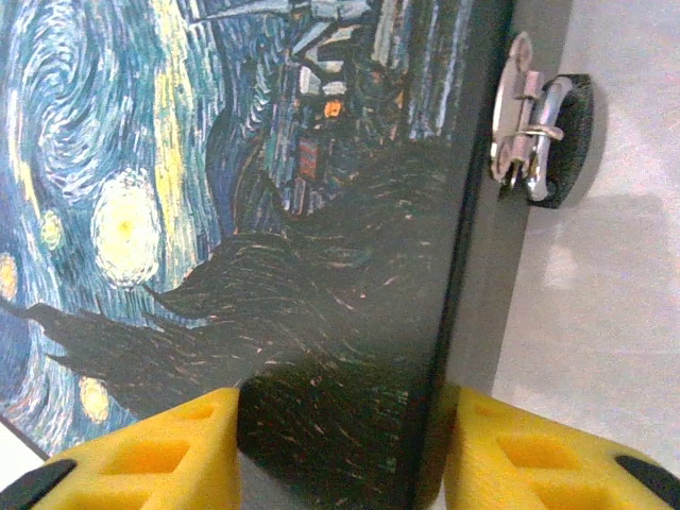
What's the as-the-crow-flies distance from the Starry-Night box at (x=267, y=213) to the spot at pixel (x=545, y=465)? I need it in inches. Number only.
2.6
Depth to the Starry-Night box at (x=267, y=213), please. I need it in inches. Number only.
3.2
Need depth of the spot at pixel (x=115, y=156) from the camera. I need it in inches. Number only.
4.3
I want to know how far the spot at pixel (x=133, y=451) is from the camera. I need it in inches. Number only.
2.8
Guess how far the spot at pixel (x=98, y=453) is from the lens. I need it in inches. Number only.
2.6
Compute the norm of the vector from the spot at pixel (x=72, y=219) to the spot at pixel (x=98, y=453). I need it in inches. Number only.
3.2
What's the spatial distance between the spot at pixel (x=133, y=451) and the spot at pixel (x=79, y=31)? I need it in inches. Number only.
4.3
